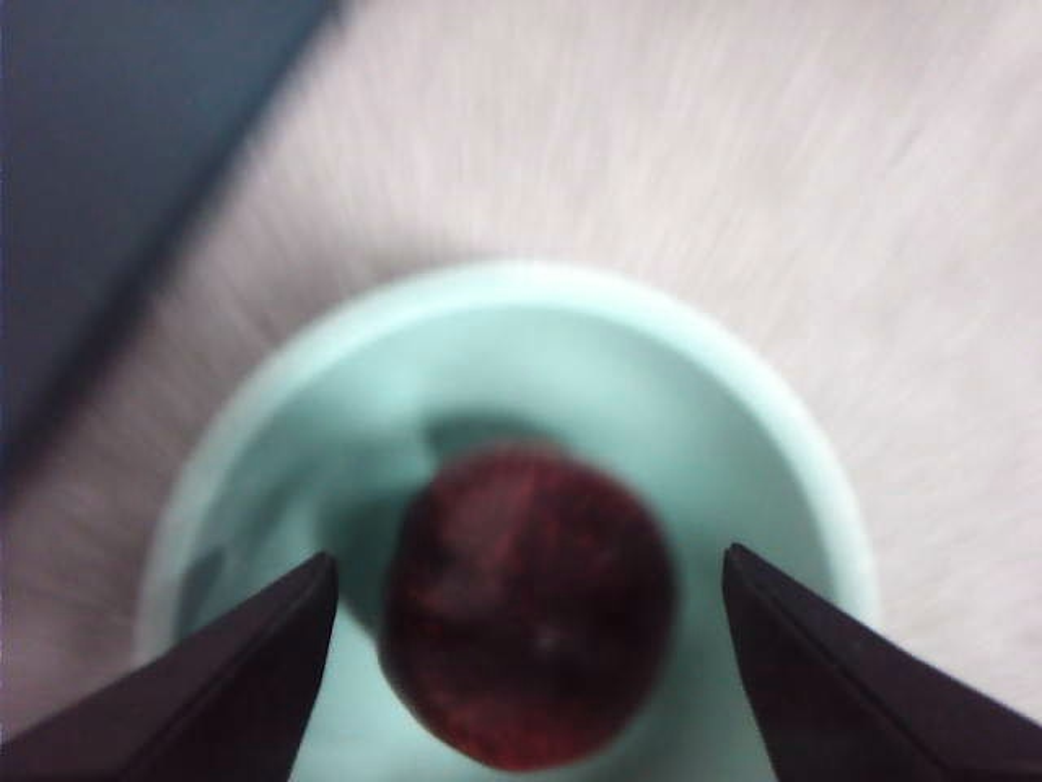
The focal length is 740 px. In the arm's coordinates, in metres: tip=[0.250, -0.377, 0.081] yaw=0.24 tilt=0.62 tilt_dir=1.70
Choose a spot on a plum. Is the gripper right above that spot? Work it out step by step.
Plum: pixel (529, 601)
Going straight down, the gripper lands at: (539, 569)
Offset right in the image ≈ -0.001 m
Offset up in the image ≈ -0.005 m
Image right, in the arm's axes = (cos(yaw), sin(yaw)) = (cos(0.24), sin(0.24)) = (0.971, 0.238)
Image up, in the arm's axes = (-sin(yaw), cos(yaw)) = (-0.238, 0.971)
Move = offset right · image right + offset up · image up = -0.001 · (0.971, 0.238) + (-0.005) · (-0.238, 0.971) = (0.000, -0.005) m
New position = tip + move = (0.250, -0.377) + (0.000, -0.005) = (0.250, -0.382) m
Length of the move = √(0.000² + (-0.005)²) = 0.005 m
Lined up (within 0.02 m)? 0.005 < 0.02, so yes
